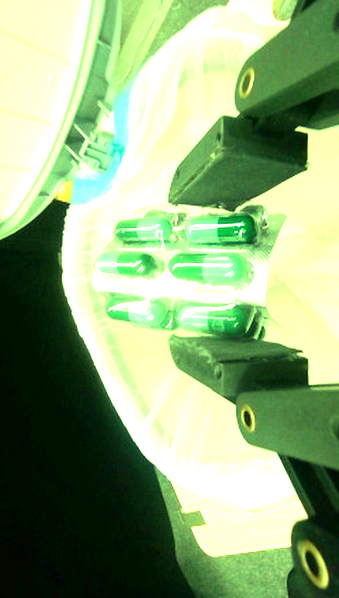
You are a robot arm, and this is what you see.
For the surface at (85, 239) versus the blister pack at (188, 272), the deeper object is the surface at (85, 239).
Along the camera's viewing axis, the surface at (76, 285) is 228 millimeters out.
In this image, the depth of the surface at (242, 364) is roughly 71 millimeters.
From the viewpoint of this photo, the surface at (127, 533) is 1108 millimeters away.
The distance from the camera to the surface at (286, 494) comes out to 125 millimeters.
